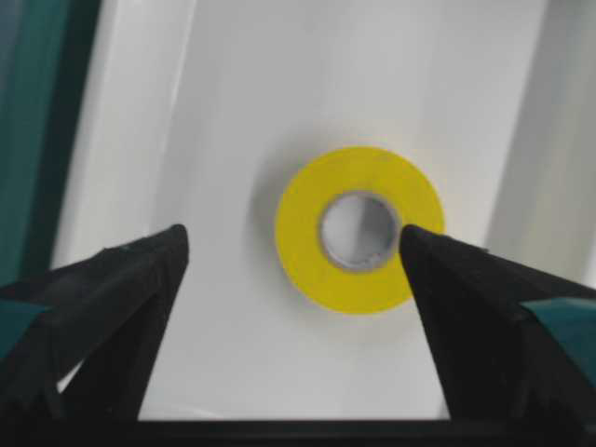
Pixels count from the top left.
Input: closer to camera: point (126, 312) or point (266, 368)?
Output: point (126, 312)
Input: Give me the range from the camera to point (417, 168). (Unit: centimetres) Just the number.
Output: 25.6
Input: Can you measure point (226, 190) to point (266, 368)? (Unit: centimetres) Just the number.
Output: 8.9
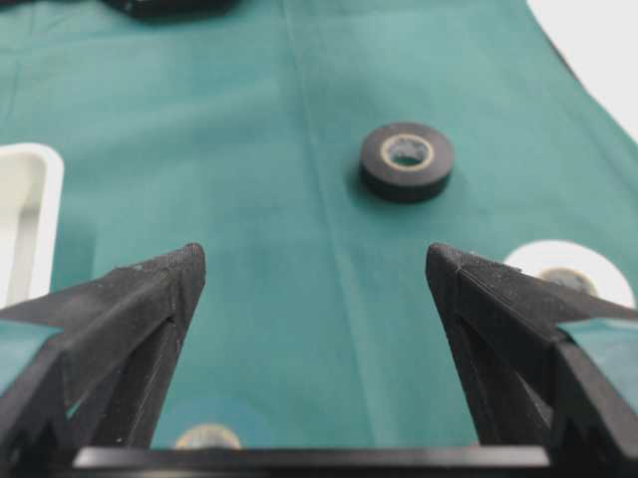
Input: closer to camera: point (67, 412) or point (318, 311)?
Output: point (67, 412)
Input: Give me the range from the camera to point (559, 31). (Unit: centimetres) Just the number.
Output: 59.6
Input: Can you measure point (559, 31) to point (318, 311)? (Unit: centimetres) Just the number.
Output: 38.4
